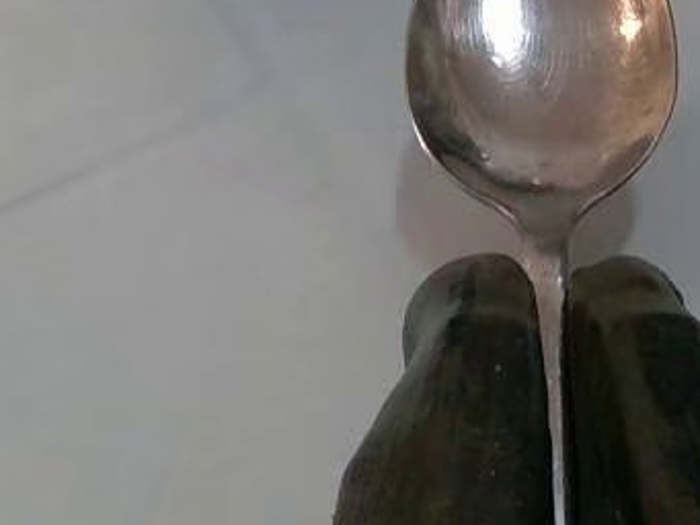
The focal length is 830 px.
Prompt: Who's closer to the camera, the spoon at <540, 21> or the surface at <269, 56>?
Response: The spoon at <540, 21>

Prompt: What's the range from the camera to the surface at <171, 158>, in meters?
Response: 0.171m

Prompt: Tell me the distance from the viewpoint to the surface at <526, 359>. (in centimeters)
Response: 7.3cm

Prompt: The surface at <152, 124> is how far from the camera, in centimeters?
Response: 18.2cm

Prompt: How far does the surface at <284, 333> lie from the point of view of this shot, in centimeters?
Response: 13.0cm

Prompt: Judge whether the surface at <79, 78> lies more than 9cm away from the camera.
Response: Yes

